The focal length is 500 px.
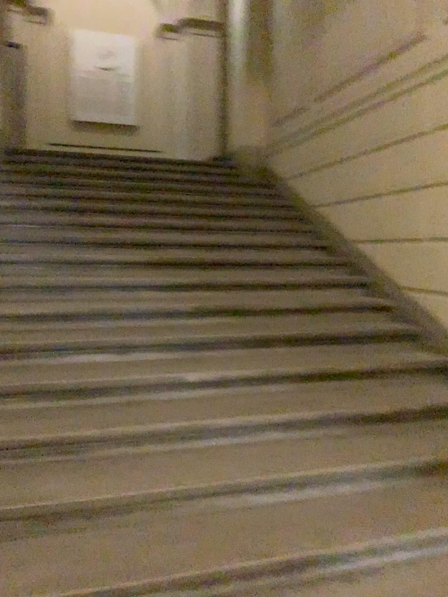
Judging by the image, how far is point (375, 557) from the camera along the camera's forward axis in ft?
6.20

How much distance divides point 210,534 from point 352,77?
12.5 feet

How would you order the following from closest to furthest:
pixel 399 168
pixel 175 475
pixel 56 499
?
pixel 56 499 < pixel 175 475 < pixel 399 168

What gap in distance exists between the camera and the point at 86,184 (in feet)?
15.9

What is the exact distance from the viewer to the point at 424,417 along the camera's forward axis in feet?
8.56

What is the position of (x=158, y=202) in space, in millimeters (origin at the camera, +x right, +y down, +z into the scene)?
(-612, -867, 4617)

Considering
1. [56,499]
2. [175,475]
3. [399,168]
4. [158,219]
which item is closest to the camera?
[56,499]

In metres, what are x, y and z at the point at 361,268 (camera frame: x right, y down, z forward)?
(1.09, -0.23, 3.99)

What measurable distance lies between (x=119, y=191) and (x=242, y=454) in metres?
3.27

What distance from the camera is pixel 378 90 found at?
388 cm

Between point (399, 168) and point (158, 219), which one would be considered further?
point (158, 219)

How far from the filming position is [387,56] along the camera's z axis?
378 cm

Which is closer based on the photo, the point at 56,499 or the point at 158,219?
the point at 56,499

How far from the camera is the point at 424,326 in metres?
3.25

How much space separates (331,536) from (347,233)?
2869 mm

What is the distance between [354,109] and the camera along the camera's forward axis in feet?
13.8

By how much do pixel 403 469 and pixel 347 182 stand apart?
268 cm

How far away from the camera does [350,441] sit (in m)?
2.38

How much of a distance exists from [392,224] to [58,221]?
2.65 m

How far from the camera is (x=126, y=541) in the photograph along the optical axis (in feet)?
5.89

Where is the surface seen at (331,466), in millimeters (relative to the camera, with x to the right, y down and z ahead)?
(469, 749, 2205)

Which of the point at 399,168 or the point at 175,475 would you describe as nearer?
the point at 175,475

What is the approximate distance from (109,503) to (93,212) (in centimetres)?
295
